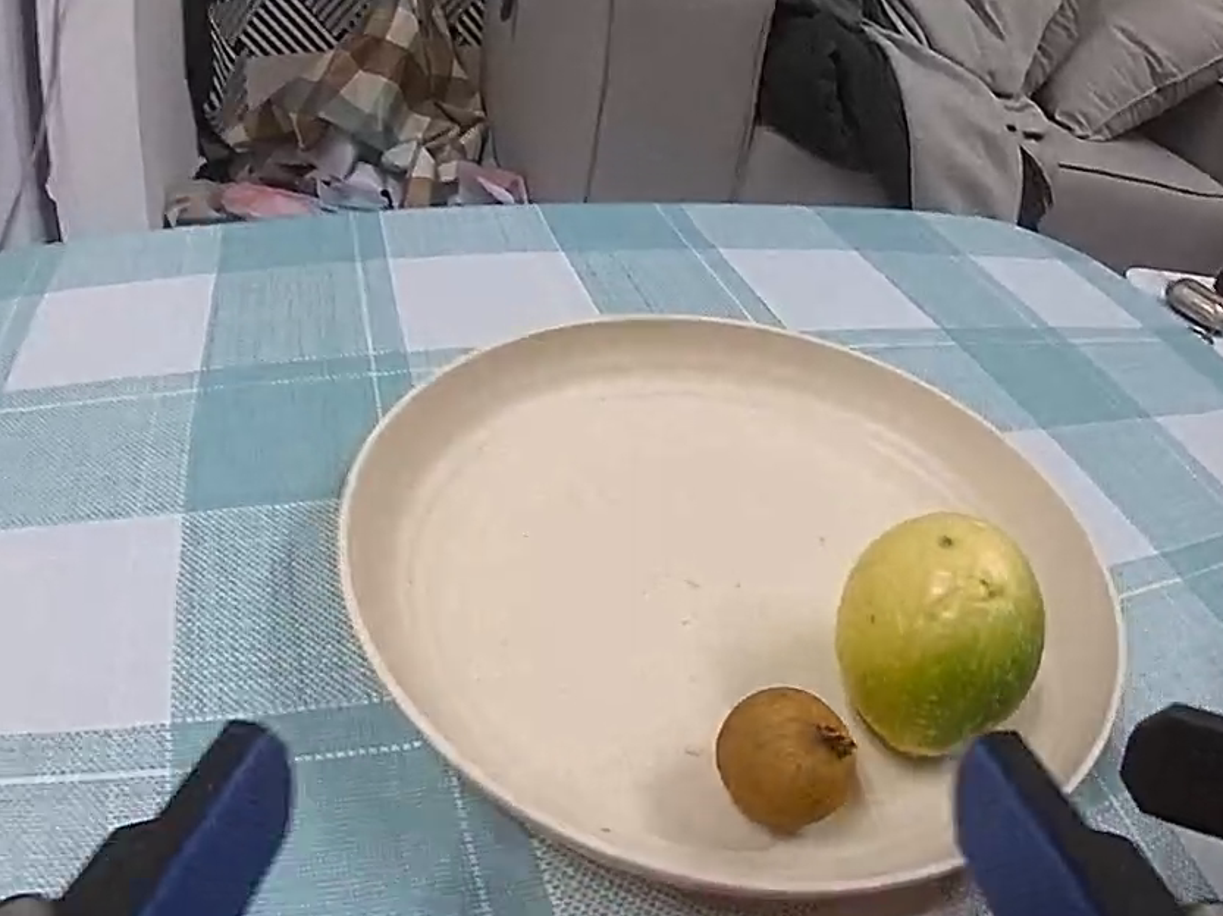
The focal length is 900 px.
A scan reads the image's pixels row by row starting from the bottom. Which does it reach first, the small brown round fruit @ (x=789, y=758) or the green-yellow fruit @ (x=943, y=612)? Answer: The small brown round fruit
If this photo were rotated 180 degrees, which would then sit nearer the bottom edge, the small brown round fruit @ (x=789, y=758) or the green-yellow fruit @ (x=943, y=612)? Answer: The green-yellow fruit
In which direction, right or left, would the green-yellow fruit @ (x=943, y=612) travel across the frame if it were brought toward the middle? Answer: Left
